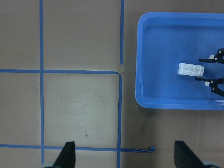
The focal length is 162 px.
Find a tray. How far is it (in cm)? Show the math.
Location: (164, 46)
Opposite edges: (179, 109), (181, 12)
Apparent span = sqrt((181 - 179)^2 + (109 - 12)^2) = 97 px
True span: about 26.4 cm
Distance from the camera = focal length * true span / apparent span = 162 * 26.4 / 97 = 44.1 cm
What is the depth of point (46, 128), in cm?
50.7
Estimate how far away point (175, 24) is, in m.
0.47
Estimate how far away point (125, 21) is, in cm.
47.5
